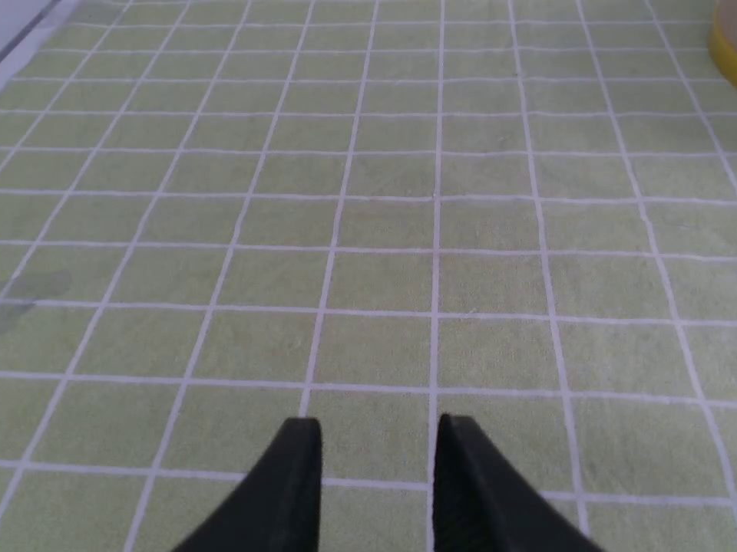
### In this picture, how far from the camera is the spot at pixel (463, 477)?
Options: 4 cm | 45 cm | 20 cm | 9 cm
9 cm

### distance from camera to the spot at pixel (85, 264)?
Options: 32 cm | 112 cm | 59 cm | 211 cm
32 cm

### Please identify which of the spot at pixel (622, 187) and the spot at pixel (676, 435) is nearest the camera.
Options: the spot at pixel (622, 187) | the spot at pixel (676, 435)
the spot at pixel (676, 435)

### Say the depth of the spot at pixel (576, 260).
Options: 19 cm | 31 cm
31 cm

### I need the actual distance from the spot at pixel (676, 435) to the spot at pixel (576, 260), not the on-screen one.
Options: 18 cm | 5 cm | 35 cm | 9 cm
9 cm

